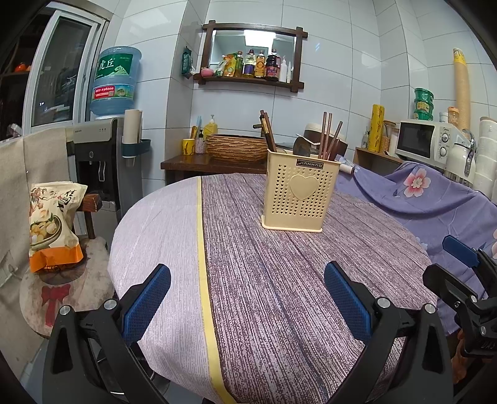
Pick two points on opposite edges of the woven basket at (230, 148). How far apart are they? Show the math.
Actual span ≈ 13.7 cm
Edge pixels: (235, 162), (237, 135)
Span in pixels = sqrt((237 - 235)^2 + (162 - 135)^2) = 27 px
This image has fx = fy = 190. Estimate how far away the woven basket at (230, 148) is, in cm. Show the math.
Depth = focal length * actual span / span in pixels = 190 * 13.7 / 27 = 96.4 cm
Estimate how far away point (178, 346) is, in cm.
14.4
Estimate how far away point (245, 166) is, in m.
0.942
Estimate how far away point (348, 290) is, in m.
0.078
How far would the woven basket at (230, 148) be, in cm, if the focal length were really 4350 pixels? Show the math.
Depth = focal length * actual span / span in pixels = 4350 * 13.7 / 27 = 2207.2 cm
